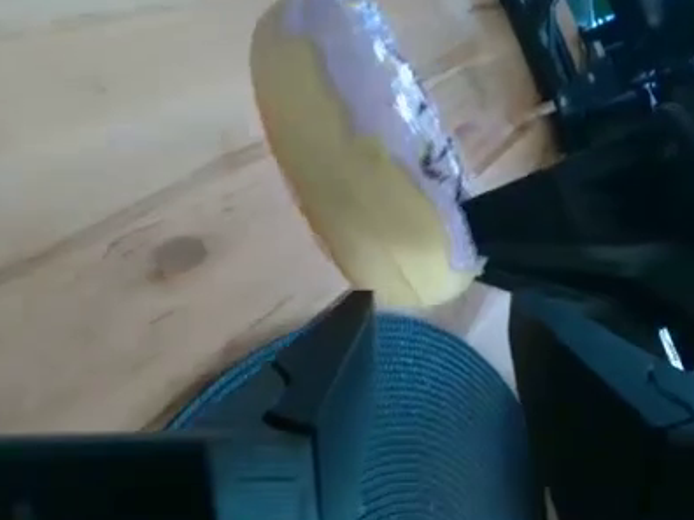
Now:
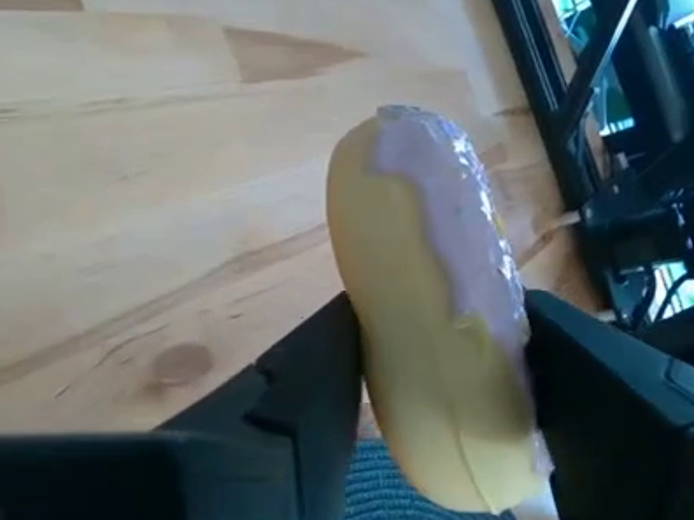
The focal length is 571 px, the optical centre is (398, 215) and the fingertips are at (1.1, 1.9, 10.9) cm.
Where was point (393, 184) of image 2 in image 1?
[300, 46]
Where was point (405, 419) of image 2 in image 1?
[351, 250]
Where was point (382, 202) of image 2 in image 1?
[293, 61]
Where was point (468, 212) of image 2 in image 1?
[364, 58]
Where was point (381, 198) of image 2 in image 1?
[291, 59]
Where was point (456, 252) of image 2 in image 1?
[353, 92]
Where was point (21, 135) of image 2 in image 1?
out of view
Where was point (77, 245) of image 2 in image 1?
[68, 152]
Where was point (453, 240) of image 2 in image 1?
[350, 83]
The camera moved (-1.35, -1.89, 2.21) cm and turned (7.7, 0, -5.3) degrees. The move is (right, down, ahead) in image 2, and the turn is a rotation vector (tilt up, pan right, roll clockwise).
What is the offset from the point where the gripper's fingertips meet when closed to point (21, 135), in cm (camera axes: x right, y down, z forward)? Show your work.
Match in image 1: out of view, so can't triangulate
Depth ≈ 21.3 cm
Right of the camera = (x − centre x) × depth ÷ focal length = (21 − 398) × 21.3 ÷ 571 = -14.1 cm
Down from the camera = (y − centre y) × depth ÷ focal length = (135 − 215) × 21.3 ÷ 571 = -3.0 cm
From the fingertips = (right, down, depth) − fingertips = (-14.1, -3.0, 21.3) − (1.1, 1.9, 10.9) = (-15.2, -4.9, 10.4) cm
If I closed now, would that point be between the fingertips? no
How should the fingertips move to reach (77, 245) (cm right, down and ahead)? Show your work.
Match in image 1: (68, 152)
Lens distortion: small
With the camera's turn undone = (68, 152) rotated by (-7.7, 0, 5.3) degrees = (75, 199)
Disparity in y = 199 − 245 = -46 px
Pixels from centre = 199 − 215 = -16 px
Depth = (focal length × move down − pixels from centre × move ahead) ÷ disparity = (571 × (-1.89) − (-16) × 2.21) ÷ (-46) = (-1079.19 − (-35.36)) ÷ (-46) = -1043.83 ÷ (-46) = 22.7 cm
Right of the camera = (x − centre x) × depth ÷ focal length = (77 − 398) × 22.7 ÷ 571 = -12.8 cm
Down from the camera = (y − centre y) × depth ÷ focal length = (245 − 215) × 22.7 ÷ 571 = 1.2 cm
From the fingertips = (right, down, depth) − fingertips = (-12.8, 1.2, 22.7) − (1.1, 1.9, 10.9) = (-13.9, -0.7, 11.8) cm
If I closed now, would that point be between the fingertips? no
